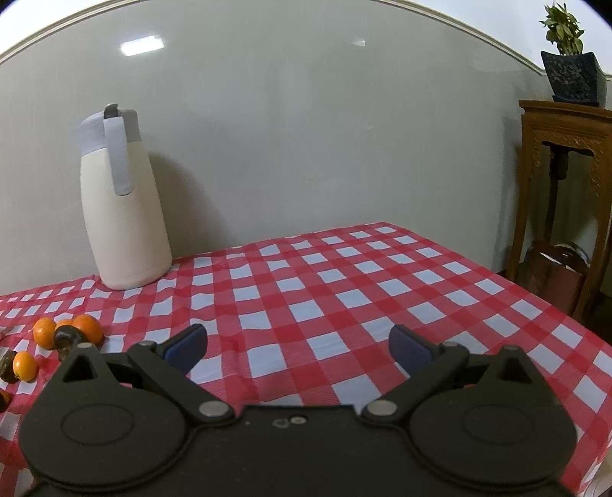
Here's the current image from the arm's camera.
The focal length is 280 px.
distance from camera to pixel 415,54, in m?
Depth: 0.49 meters.
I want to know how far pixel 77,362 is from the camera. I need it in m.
Its depth is about 0.07 meters.
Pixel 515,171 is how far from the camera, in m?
It's about 0.70 meters away.
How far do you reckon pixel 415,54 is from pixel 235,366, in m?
Estimated: 0.70 meters.
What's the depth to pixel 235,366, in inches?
9 inches.
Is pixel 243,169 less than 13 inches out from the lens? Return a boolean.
False
